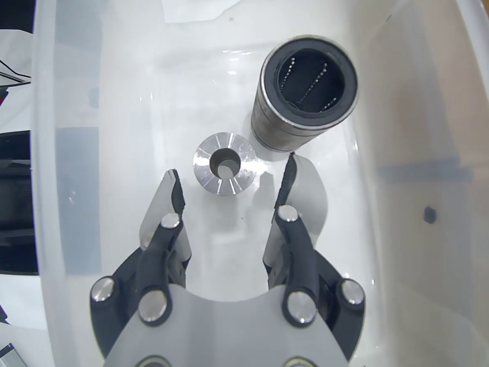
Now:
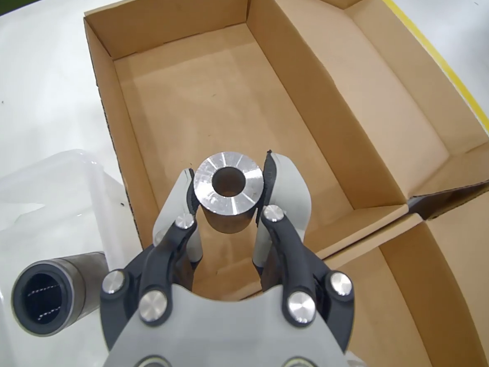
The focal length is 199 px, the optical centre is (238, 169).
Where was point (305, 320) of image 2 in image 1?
on the gripper
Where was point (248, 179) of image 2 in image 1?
moved
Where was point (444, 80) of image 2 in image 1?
out of view
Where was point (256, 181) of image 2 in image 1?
moved
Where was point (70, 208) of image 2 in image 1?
[255, 39]
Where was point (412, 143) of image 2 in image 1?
out of view
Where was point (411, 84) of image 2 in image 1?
out of view
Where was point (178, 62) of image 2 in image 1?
out of view
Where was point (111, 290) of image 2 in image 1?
on the gripper
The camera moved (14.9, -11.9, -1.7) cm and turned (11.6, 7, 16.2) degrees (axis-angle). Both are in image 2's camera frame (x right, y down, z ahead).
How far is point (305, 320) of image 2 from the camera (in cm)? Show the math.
In image 1: it moves with the camera, so can't triangulate
Estimated depth ≈ 5.2 cm
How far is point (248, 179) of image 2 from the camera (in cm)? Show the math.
In image 1: it moved, so can't triangulate
Estimated depth ≈ 11.0 cm
